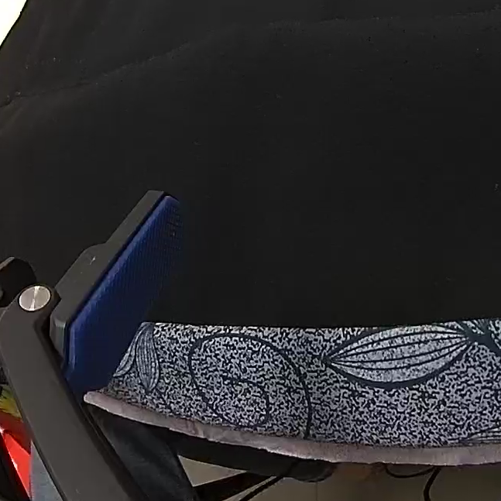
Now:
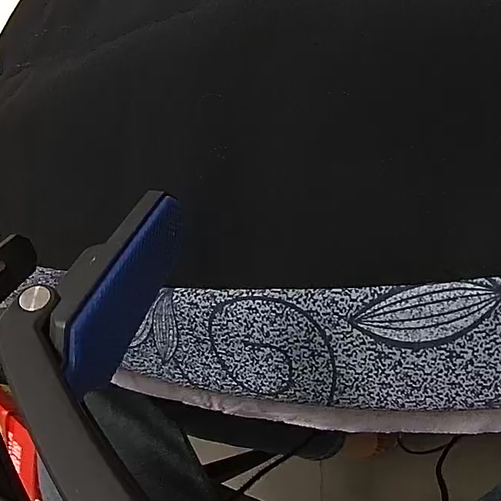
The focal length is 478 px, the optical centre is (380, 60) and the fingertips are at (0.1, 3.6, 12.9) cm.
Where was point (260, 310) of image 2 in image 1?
[237, 347]
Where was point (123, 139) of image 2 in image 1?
[108, 175]
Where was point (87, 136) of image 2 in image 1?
[74, 171]
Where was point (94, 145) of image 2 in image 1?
[80, 180]
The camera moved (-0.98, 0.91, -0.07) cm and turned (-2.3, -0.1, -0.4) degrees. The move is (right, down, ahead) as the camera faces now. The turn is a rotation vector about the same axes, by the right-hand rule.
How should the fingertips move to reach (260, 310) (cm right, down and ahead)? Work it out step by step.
Match in image 1: (237, 347)
Lens distortion: too large to triangulate
Depth: about 15.5 cm
Right of the camera: about -4.4 cm
Down from the camera: about 9.2 cm
Offset = (right, down, depth) - fingertips = (-4.4, 9.2, 15.5) - (0.1, 3.6, 12.9) = (-4.5, 5.6, 2.6) cm
Between the fingers? no
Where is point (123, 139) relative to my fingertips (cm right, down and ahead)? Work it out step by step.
Match in image 1: (108, 175)
Lens distortion: too large to triangulate
Depth: about 18.6 cm
Right of the camera: about -11.3 cm
Down from the camera: about 3.5 cm
Offset = (right, down, depth) - fingertips = (-11.3, 3.5, 18.6) - (0.1, 3.6, 12.9) = (-11.4, -0.1, 5.7) cm
Between the fingers? no
